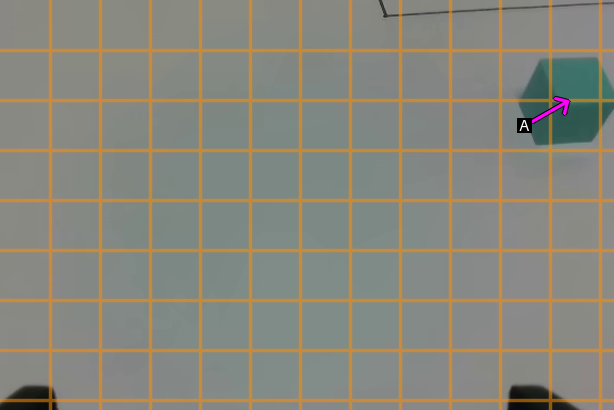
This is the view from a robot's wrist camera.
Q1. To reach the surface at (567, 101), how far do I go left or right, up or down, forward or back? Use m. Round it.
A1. right: 0.20, up: 0.02, forward: 0.27

